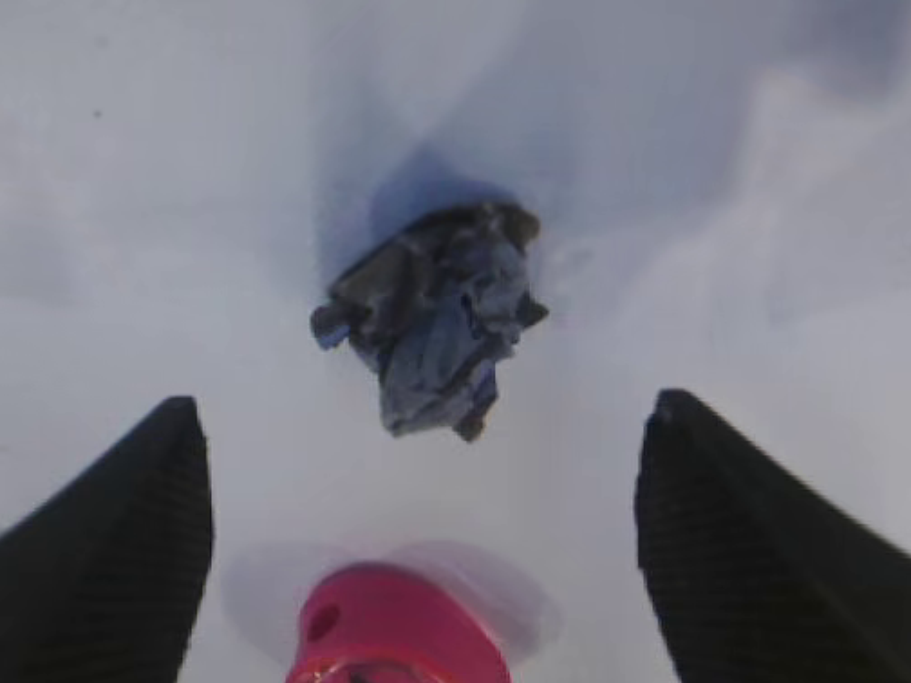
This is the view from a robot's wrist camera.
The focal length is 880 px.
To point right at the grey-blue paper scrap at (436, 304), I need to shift 0.003 m to the right and 0.011 m up.
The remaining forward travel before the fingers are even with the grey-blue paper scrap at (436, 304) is 0.012 m.
